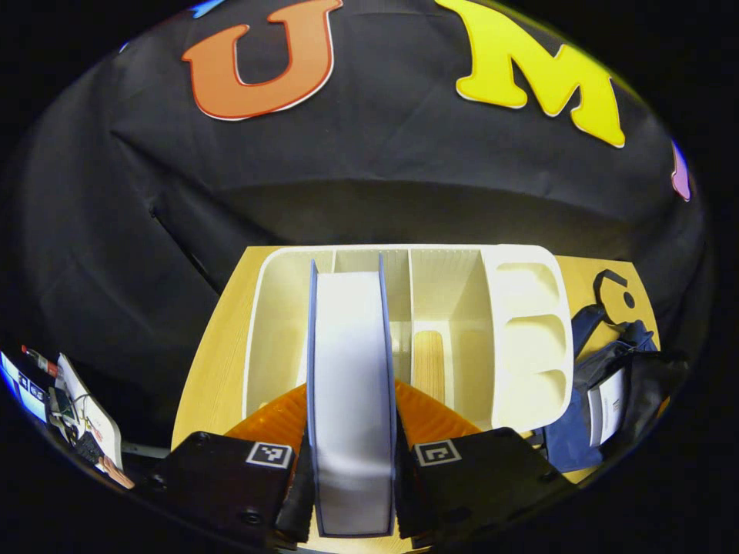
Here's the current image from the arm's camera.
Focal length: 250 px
[request] Could you estimate how far the white bookshelf at 522,339 is from the camera? Round it. Tell me briefly.
[reply] That's 23cm.
[request] Let me know the depth of the blue-covered book at 352,399. Round it. Tell me briefly.
[reply] About 10cm from the camera.
[request] In this picture, how far from the camera is the point at 264,137? Round it. Tell me briefly.
[reply] That's 30cm.
[request] how far away is the point at 207,234 from the camera in this shot
Round it. Tell me briefly.
[reply] It's 53cm away.
[request] Which is nearer to us in this shot, the point at 202,274 or the point at 219,367? Tell me briefly.
[reply] The point at 219,367, I think.
[request] What depth does the camera see the point at 446,370 at? Round it. Tell me briefly.
[reply] 34cm from the camera.
[request] please estimate depth for the point at 191,179
Round it. Tell me briefly.
[reply] Close to 37cm.
